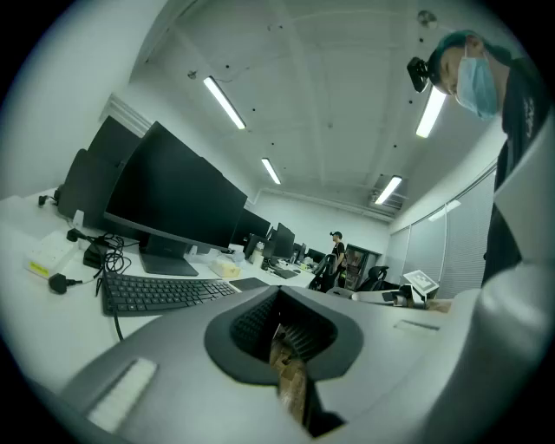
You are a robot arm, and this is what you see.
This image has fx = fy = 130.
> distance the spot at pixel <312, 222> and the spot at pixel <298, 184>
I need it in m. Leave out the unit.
1.57
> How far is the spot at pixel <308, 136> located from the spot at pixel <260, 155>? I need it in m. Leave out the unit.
1.72
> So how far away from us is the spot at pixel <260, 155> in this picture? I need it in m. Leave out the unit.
3.94
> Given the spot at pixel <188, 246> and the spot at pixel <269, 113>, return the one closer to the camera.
spot at pixel <188, 246>
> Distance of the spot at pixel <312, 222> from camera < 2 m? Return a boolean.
false
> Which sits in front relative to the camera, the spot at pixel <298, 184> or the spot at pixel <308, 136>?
spot at pixel <308, 136>
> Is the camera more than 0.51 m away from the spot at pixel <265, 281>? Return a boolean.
true
